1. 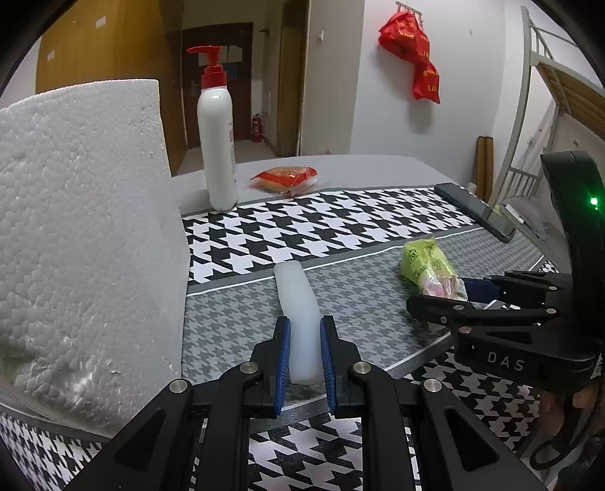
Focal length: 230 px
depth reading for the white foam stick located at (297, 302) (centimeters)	14.0
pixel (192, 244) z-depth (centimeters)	21.7
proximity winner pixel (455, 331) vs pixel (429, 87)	pixel (455, 331)
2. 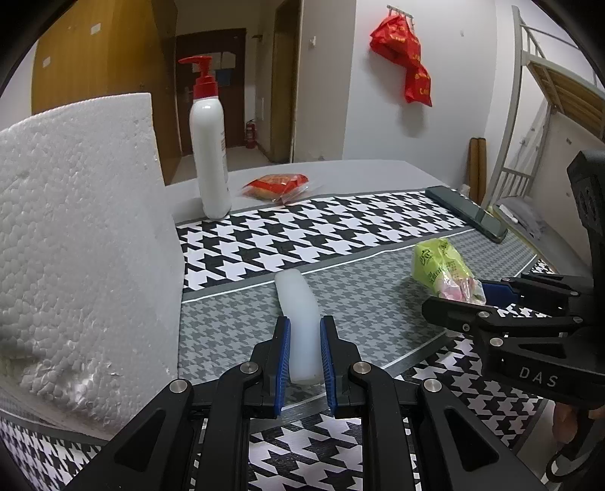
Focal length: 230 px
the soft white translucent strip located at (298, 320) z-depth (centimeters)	13.1
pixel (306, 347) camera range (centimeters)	12.0
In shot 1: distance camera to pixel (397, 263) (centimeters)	21.0
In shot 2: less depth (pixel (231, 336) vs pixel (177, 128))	pixel (231, 336)
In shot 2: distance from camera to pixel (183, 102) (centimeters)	246.9
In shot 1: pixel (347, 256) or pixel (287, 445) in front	pixel (287, 445)
